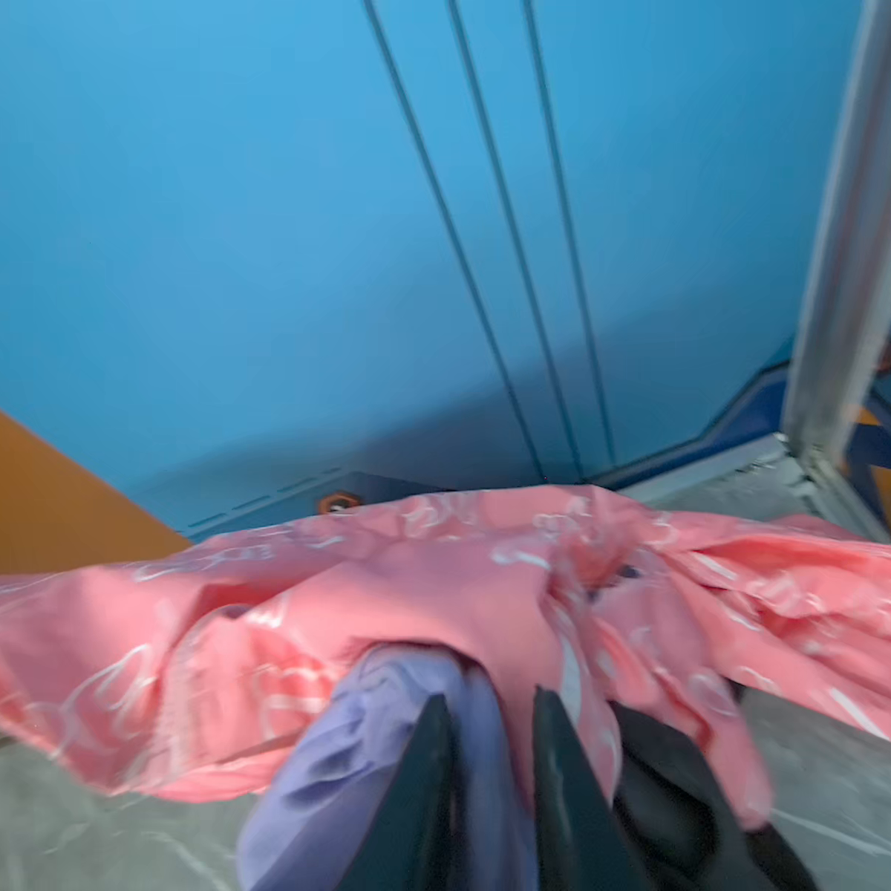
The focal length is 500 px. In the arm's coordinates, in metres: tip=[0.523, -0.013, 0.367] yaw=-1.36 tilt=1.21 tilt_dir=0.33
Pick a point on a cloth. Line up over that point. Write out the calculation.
Cloth: at (308, 824)
Spot straight below the gripper: (489, 718)
Gap right in the image ≈ -0.023 m
Gap up in the image ≈ -0.017 m
Image right, in the arm's axes = (cos(yaw), sin(yaw)) = (cos(-1.36), sin(-1.36)) = (0.209, -0.978)
Image up, in the arm's axes = (-sin(yaw), cos(yaw)) = (0.978, 0.209)
Move = gap right × image right + gap up × image up = -0.023 × (0.209, -0.978) + (-0.017) × (0.978, 0.209) = (-0.021, 0.019) m
Goal = tip + move = (0.523, -0.013) + (-0.021, 0.019) = (0.502, 0.006) m
Distance to move = √((-0.021)² + 0.019²) = 0.028 m
Already lined up (within 0.02 m)? 0.028 ≥ 0.02, so no
